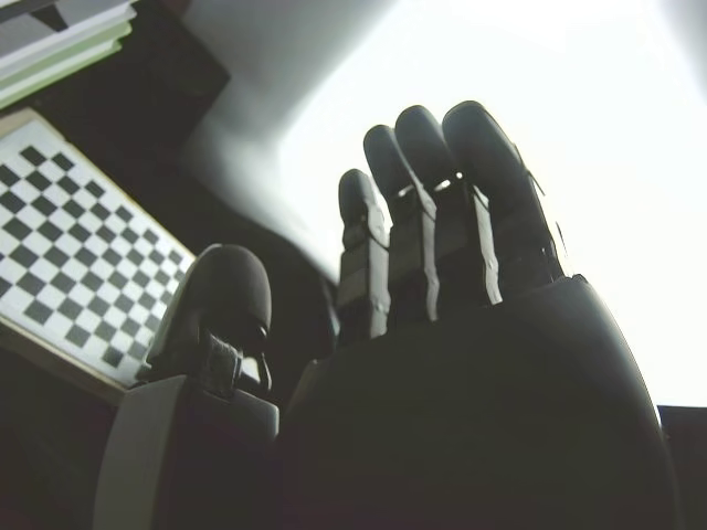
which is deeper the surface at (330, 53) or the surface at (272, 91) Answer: The surface at (272, 91).
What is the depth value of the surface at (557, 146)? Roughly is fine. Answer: ~375 mm.
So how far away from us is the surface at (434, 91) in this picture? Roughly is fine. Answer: ~387 mm.
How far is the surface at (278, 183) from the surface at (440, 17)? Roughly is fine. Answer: ~352 mm.
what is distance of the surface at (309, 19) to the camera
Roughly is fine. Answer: ~385 mm.
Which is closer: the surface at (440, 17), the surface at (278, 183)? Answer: The surface at (440, 17).
